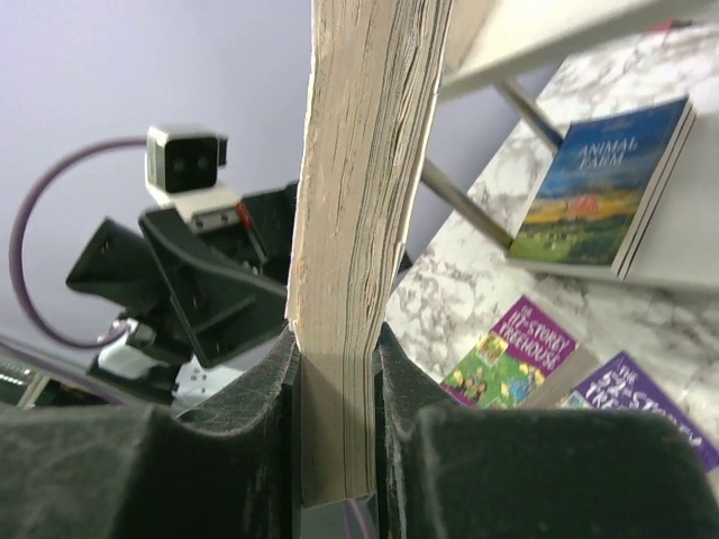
Query: How far back from the lens is the page block seen at (366, 168)? Give it in cm. Just the number.
Result: 10.5
Query: How far back from the lens is pixel (30, 38)? Give it in cm. Just the number.
Result: 60.5
Query: How far back from the lens is pixel (548, 136)? Give it in cm. Just the number.
Result: 58.2
